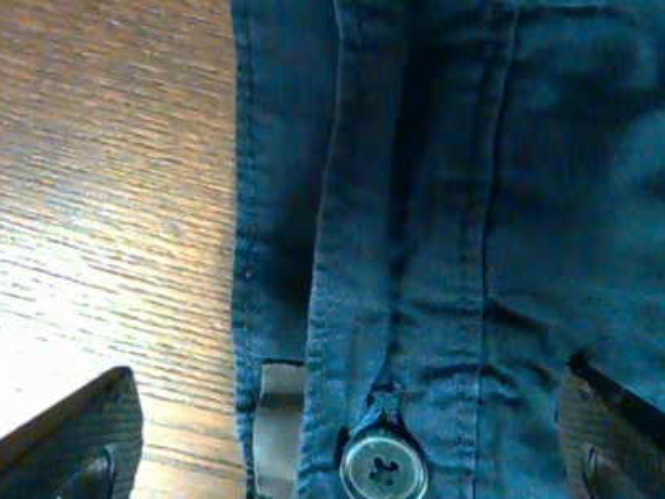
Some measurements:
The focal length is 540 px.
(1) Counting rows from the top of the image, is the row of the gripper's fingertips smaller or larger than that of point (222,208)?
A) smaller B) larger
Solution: B) larger
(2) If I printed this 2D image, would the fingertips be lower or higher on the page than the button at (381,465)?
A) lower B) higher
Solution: B) higher
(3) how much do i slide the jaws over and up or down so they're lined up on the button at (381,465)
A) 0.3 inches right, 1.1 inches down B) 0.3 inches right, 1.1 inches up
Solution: A) 0.3 inches right, 1.1 inches down
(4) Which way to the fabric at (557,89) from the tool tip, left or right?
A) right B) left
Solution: A) right
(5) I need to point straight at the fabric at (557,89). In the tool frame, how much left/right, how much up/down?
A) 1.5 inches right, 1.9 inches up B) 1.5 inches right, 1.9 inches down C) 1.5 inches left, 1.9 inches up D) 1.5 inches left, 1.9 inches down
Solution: A) 1.5 inches right, 1.9 inches up
